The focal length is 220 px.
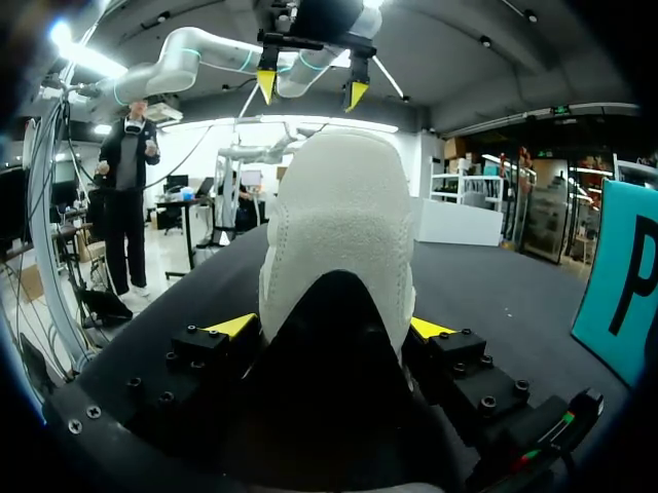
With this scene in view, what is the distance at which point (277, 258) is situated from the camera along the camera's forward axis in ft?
0.257

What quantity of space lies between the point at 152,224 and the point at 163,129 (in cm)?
254.0

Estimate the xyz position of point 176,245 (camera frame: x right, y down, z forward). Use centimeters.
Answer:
(-237.5, 5.8, 273.9)

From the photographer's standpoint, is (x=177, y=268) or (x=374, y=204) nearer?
(x=374, y=204)

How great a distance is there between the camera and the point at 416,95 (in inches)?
148.39

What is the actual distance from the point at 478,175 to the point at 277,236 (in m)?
4.447

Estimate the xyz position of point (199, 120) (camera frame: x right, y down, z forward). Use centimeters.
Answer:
(-312.1, -290.1, 390.3)

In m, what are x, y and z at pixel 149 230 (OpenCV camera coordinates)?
(-3.999, -0.257, 3.569)

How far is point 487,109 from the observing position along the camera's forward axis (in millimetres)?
2677

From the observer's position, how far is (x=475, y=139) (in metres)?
3.781

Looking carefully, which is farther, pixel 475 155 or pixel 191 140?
pixel 191 140

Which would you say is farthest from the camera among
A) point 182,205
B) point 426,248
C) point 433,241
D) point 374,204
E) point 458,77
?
point 458,77

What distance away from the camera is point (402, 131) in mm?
4549

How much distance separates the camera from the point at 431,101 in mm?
3872

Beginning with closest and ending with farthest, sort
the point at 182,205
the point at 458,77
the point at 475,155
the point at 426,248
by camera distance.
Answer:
the point at 426,248 → the point at 182,205 → the point at 458,77 → the point at 475,155

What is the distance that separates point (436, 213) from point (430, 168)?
4974mm

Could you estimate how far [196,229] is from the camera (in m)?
2.114

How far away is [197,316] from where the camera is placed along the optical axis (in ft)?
0.477

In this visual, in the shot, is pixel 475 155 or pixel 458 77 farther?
pixel 475 155

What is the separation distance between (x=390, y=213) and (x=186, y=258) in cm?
284.7

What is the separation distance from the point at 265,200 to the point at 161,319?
15.151 ft

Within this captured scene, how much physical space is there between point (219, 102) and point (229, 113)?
469 mm

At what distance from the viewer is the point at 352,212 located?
7.6 cm
